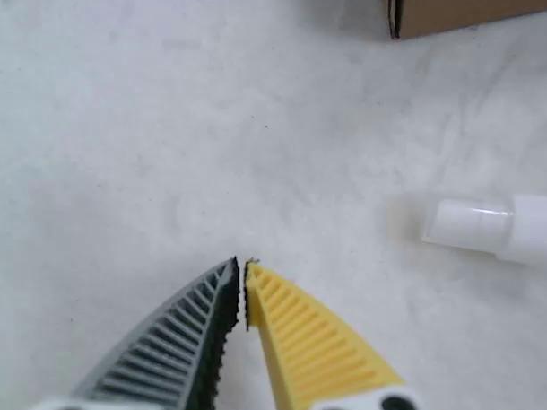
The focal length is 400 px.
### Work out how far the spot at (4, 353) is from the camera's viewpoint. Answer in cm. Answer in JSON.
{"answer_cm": 21}

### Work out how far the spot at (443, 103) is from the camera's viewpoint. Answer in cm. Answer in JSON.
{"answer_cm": 19}

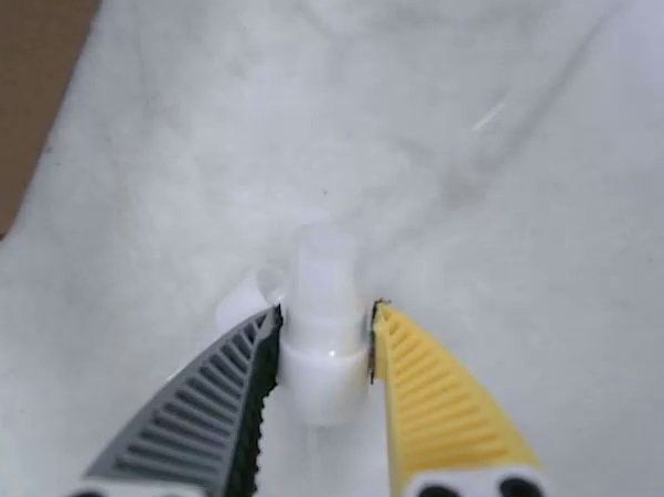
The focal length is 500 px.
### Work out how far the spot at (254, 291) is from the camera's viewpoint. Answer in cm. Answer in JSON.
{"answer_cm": 15}

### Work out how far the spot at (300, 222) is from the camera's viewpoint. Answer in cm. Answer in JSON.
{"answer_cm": 15}

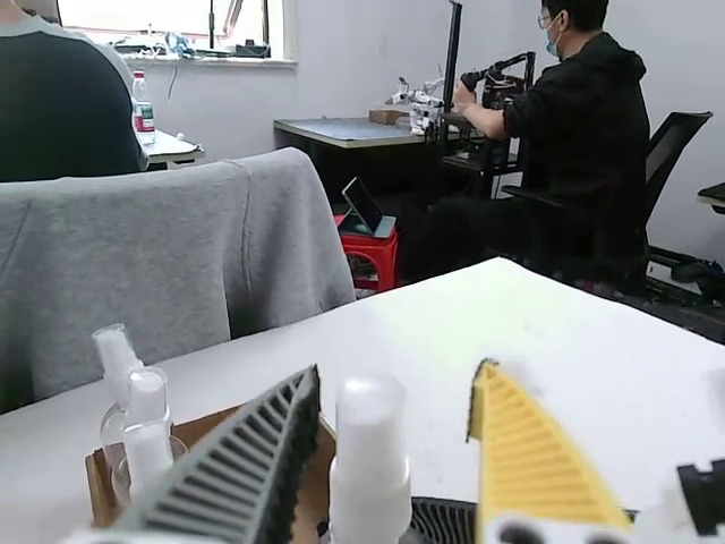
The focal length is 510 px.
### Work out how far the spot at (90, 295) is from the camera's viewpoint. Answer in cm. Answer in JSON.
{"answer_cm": 51}

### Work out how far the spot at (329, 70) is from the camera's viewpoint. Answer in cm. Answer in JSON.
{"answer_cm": 281}

